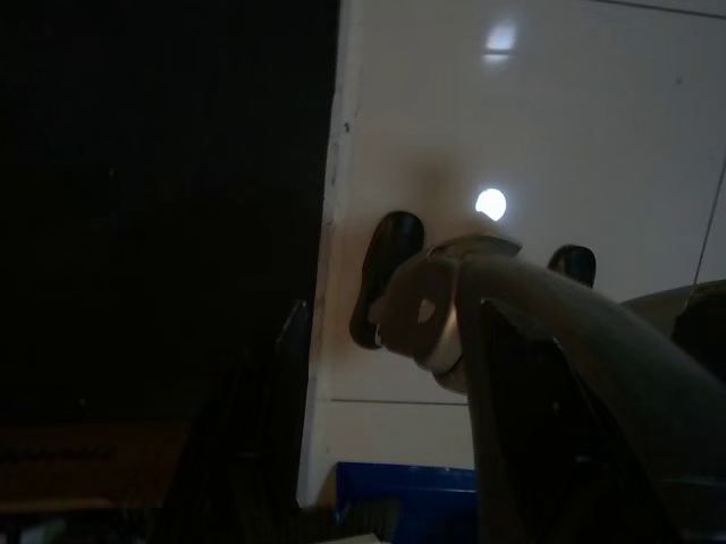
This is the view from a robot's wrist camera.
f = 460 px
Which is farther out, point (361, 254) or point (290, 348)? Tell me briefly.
Of point (361, 254) and point (290, 348), the one with the larger depth is point (361, 254).
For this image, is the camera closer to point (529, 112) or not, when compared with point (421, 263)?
no
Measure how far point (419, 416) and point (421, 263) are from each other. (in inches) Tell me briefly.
The straight-line distance between point (419, 416) and point (421, 263) is 16.6 inches.
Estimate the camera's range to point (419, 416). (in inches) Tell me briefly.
The camera is separated from point (419, 416) by 25.7 inches.
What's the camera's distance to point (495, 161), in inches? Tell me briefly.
The range from the camera to point (495, 161) is 23.7 inches.
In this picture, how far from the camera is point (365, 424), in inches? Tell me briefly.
Looking through the camera, point (365, 424) is about 25.3 inches away.
